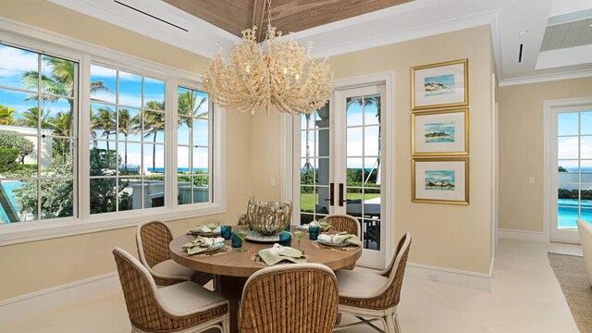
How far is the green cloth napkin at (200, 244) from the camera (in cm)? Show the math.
Edge pixels: (182, 247), (224, 241)
Real size ~ 27.5 cm
Size in the image = sqrt((224 - 182)**2 + (247 - 241)**2) = 42 px
Focal length ~ 320 px
Distance from the camera = focal length * real size / size in the image = 320 * 27.5 / 42 = 209.5 cm
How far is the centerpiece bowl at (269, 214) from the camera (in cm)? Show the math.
Edge pixels: (246, 212), (291, 212)
Real size ~ 32.2 cm
Size in the image = 291 - 246 = 45 px
Distance from the camera = focal length * real size / size in the image = 320 * 32.2 / 45 = 229.0 cm
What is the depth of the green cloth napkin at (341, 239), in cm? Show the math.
Edge pixels: (316, 240), (360, 240)
Real size ~ 30.8 cm
Size in the image = 360 - 316 = 44 px
Distance from the camera = focal length * real size / size in the image = 320 * 30.8 / 44 = 224.0 cm
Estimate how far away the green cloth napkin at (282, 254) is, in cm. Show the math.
Edge pixels: (258, 256), (302, 252)
Real size ~ 25.4 cm
Size in the image = sqrt((302 - 258)**2 + (256 - 252)**2) = 44 px
Distance from the camera = focal length * real size / size in the image = 320 * 25.4 / 44 = 184.7 cm
